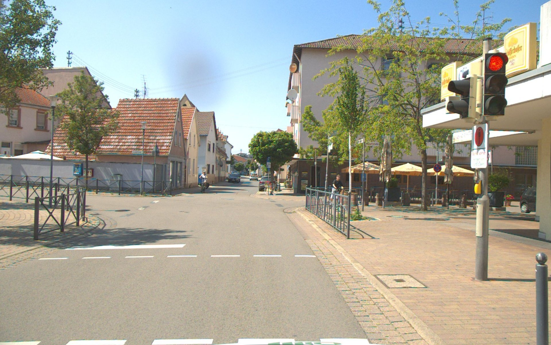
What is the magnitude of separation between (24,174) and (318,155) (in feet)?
76.5

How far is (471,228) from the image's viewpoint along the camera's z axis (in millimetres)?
12452

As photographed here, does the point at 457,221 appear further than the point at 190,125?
No

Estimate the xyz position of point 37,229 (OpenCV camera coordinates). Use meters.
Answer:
(-6.41, 1.51, 12.24)

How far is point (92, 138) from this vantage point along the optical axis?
3363 centimetres

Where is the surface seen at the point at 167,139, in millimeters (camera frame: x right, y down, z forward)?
(-9318, -2419, 38220)

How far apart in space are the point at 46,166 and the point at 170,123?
393 inches

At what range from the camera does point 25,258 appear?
8397 millimetres

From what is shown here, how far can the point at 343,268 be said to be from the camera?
732cm

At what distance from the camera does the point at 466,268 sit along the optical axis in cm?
716

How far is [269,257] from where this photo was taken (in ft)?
26.6

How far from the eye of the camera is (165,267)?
7.31 m

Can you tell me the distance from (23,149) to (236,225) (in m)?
38.9

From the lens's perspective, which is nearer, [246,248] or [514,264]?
[514,264]

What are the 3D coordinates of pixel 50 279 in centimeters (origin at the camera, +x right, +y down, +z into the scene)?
(-325, 148, 657)

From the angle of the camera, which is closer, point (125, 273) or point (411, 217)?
point (125, 273)

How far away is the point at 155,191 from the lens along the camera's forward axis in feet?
110

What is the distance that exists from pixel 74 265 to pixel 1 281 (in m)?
1.21

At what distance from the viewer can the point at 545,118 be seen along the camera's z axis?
10.9 meters

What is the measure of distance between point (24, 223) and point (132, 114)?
28.4m

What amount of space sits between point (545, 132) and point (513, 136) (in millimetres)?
4720

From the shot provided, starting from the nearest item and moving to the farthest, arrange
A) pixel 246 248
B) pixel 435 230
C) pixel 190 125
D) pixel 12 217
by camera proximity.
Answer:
pixel 246 248 < pixel 435 230 < pixel 12 217 < pixel 190 125

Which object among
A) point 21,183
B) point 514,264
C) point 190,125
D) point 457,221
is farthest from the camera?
point 190,125
